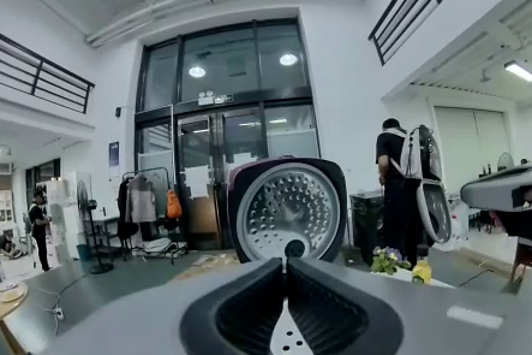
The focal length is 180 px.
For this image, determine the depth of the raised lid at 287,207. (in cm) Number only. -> 35.4
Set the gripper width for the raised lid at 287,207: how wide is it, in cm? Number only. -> 17.2
